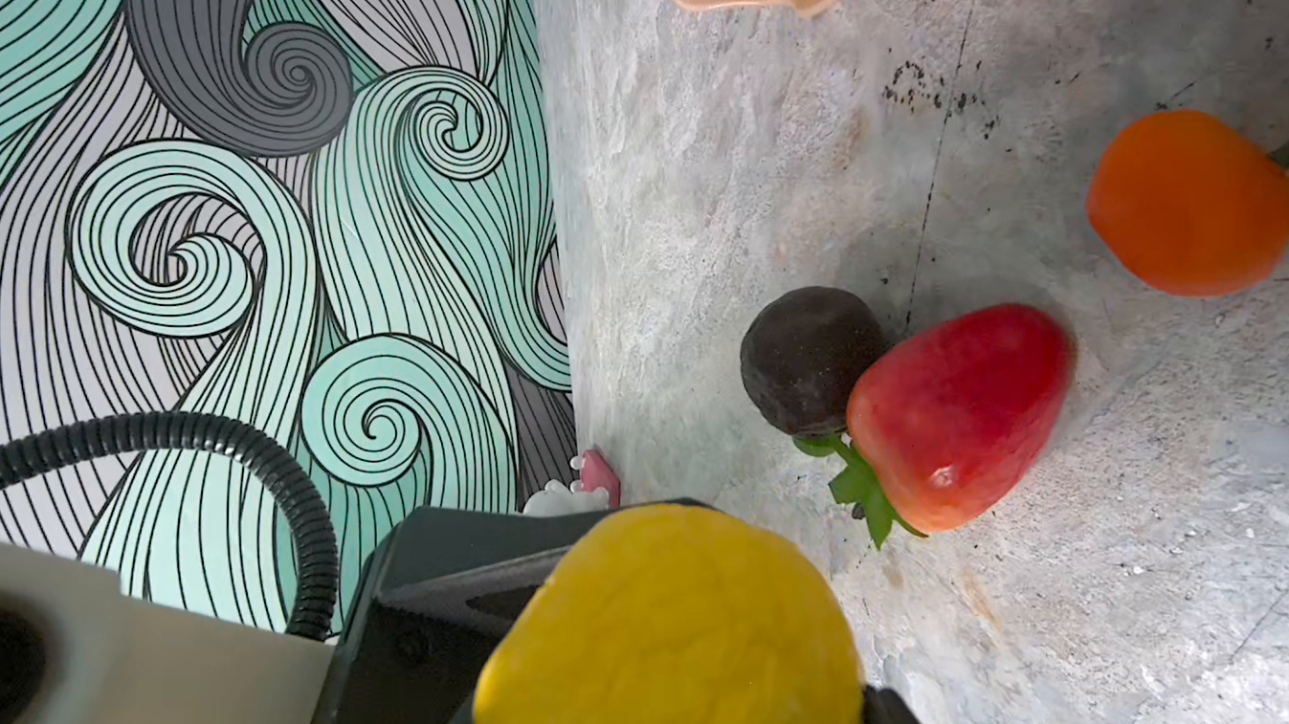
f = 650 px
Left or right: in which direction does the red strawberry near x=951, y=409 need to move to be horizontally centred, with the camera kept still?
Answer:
left
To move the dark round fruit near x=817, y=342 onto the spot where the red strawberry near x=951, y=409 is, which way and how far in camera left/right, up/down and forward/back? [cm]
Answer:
right: 3.1 cm, down: 2.0 cm, back: 4.7 cm
